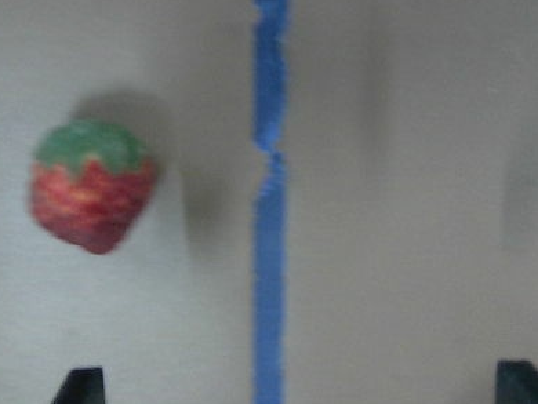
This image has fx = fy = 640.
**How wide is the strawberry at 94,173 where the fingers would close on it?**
It's about 1.2 inches across.

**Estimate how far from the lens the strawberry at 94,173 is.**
About 6.1 inches from the camera.

